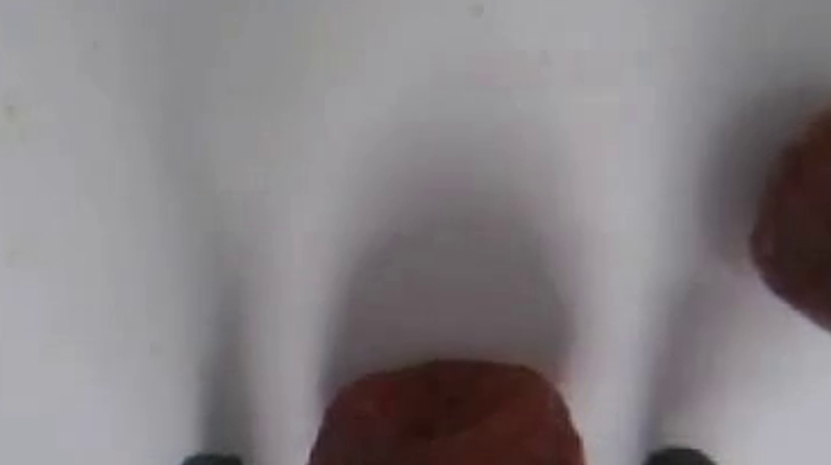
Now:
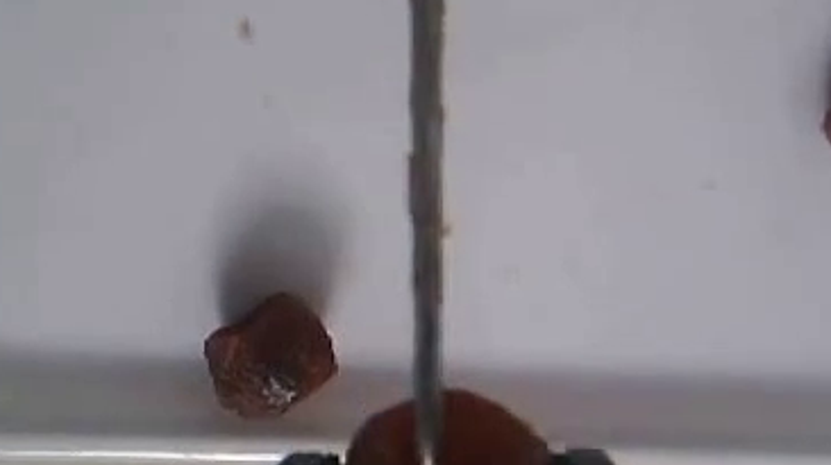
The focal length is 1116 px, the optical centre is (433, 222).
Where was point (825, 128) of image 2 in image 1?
[755, 259]
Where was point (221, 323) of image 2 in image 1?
out of view
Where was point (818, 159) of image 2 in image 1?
[755, 316]
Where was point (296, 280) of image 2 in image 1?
out of view
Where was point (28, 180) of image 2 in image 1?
out of view
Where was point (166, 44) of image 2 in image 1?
out of view
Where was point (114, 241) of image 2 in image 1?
out of view
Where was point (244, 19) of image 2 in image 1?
out of view
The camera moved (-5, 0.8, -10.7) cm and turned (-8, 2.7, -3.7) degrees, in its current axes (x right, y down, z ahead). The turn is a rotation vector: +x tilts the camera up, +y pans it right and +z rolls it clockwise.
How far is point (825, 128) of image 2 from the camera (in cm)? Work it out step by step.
Match in image 1: (755, 259)
Lens distortion: small
With the camera's turn undone = (755, 259) rotated by (8, -2.7, 3.7) degrees = (702, 122)
Disparity in x = 702 - 825 = -123 px
Pixels from centre = 702 - 433 = 269 px
Depth = (focal length · move right - pixels from centre · move ahead) / disparity = (1116 · (-5) - 269 · (-10.7)) / (-123) = (-5580 - (-2878.3)) / (-123) = -2701.7 / (-123) = 22.0 cm
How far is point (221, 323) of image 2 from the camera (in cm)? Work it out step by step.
Match in image 1: out of view, so can't triangulate
Depth by eye ≈ 23.5 cm
